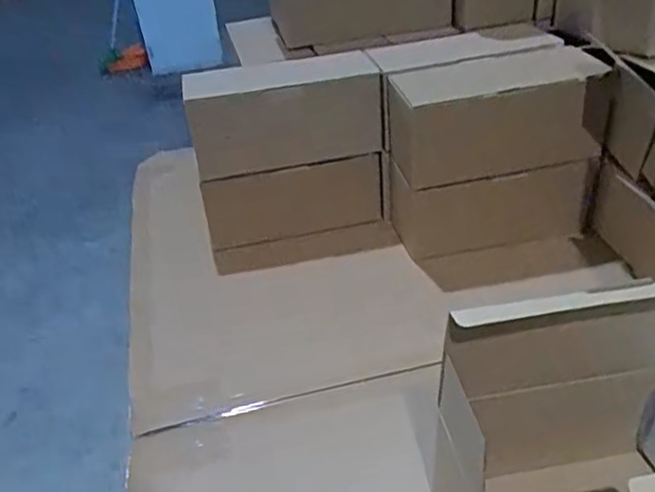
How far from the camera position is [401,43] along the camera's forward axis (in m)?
0.771

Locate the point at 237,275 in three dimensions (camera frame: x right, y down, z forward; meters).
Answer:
(-0.108, 0.036, 0.747)

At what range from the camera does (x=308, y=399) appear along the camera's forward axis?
566 mm

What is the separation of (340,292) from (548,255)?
249mm

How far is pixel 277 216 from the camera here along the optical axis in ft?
2.501

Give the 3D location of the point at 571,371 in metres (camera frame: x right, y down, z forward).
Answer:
(0.167, 0.086, 0.428)

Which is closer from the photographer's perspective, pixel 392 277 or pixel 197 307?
pixel 392 277

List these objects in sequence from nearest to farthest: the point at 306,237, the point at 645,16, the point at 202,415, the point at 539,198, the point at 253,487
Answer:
the point at 253,487
the point at 202,415
the point at 645,16
the point at 539,198
the point at 306,237

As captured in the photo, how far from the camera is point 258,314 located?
809mm

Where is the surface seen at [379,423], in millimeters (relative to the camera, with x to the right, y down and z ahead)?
(46, 157, 553)

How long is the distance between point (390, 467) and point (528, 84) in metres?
0.394

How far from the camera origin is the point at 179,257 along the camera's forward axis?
79.1 centimetres

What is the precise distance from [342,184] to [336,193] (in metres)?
0.014

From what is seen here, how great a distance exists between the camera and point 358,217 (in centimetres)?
78.7

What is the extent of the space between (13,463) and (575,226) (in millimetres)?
1388

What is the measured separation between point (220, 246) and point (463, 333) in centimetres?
43.8

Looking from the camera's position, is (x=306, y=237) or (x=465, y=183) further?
(x=306, y=237)

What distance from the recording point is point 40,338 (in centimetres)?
195.6

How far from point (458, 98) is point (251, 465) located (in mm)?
393

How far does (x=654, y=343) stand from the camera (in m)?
0.424

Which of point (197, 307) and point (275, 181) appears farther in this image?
point (197, 307)

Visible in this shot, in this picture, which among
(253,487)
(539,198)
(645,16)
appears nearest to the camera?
(253,487)

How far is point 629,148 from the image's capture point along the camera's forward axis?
2.252ft
